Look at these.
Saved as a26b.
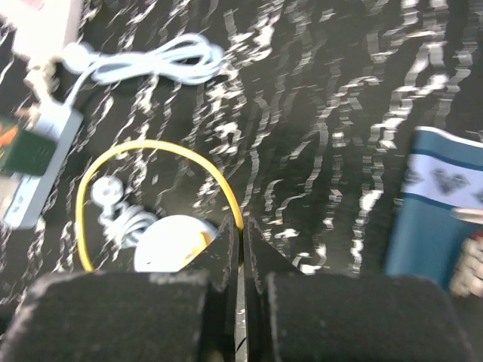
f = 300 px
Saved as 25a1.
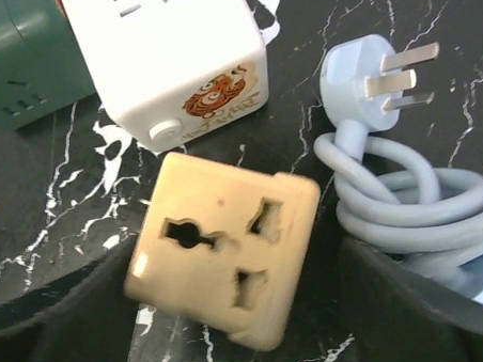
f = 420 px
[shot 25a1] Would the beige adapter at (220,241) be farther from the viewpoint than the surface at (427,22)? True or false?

false

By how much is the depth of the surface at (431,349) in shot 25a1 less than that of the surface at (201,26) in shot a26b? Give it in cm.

33.6 centimetres

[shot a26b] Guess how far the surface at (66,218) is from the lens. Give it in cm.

approx. 40.1 centimetres

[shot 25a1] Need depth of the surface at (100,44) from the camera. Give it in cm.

approx. 13.7 centimetres

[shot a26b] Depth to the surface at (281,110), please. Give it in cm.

approx. 37.2 centimetres

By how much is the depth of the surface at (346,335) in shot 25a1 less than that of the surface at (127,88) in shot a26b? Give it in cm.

25.0 centimetres

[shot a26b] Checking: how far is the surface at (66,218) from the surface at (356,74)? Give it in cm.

approx. 42.5 centimetres

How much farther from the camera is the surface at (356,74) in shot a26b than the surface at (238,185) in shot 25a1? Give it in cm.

24.4 centimetres

